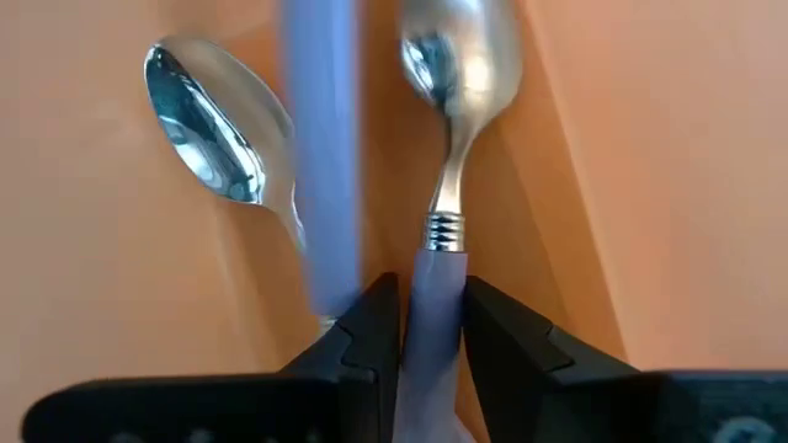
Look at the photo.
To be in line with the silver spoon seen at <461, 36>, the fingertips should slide 0.3 cm right.
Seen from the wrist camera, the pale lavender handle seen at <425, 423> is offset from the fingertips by 0.5 cm left.
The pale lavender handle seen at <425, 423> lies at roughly 10.0 cm from the camera.
